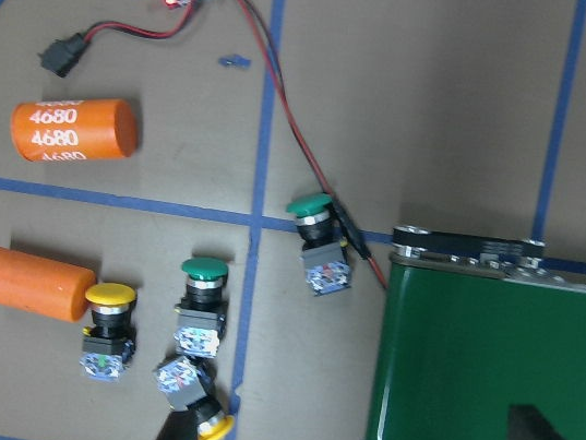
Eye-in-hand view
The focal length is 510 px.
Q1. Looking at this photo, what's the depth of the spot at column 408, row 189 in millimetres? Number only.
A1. 426

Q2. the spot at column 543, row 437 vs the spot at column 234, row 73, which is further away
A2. spot at column 234, row 73

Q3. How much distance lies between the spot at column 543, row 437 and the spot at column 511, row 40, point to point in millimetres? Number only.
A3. 368

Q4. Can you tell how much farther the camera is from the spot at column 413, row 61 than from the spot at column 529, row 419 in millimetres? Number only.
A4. 284

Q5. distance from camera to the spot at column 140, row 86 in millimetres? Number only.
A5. 427

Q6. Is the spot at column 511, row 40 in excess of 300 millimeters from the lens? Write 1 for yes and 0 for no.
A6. 1

